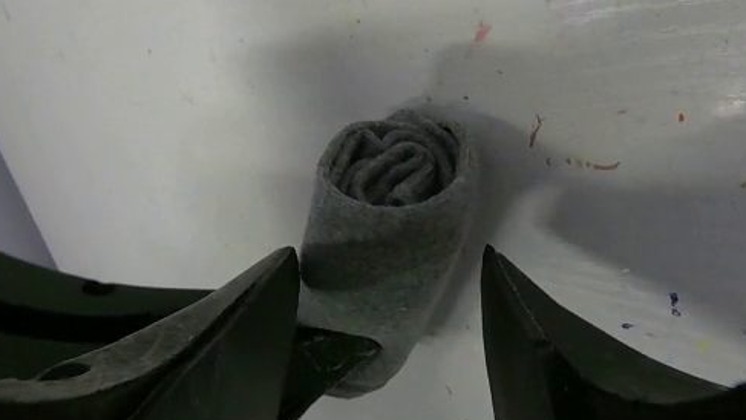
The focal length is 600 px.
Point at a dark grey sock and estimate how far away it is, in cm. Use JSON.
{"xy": [399, 178], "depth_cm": 14.9}
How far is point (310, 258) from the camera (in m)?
0.16
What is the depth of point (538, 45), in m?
0.14
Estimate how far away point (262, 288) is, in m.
0.12
